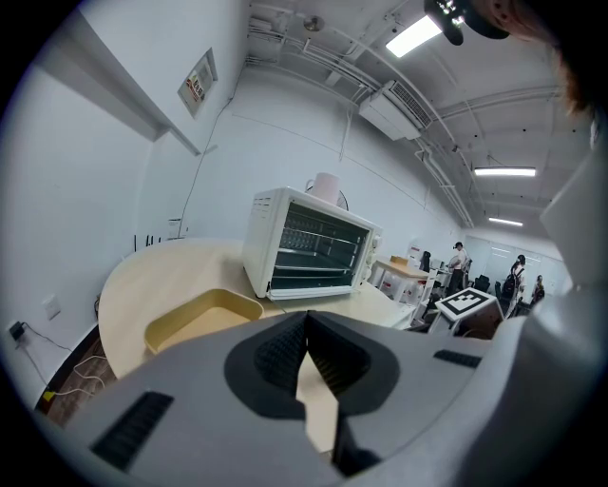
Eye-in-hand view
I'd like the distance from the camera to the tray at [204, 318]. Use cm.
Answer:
roughly 20.1 cm
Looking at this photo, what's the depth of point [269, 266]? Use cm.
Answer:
roughly 31.1 cm
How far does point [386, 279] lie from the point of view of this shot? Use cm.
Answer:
roughly 254.5 cm
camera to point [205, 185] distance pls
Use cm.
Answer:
roughly 144.0 cm
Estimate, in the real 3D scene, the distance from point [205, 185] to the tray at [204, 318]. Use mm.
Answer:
roughly 1787 mm
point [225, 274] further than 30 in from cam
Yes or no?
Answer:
no
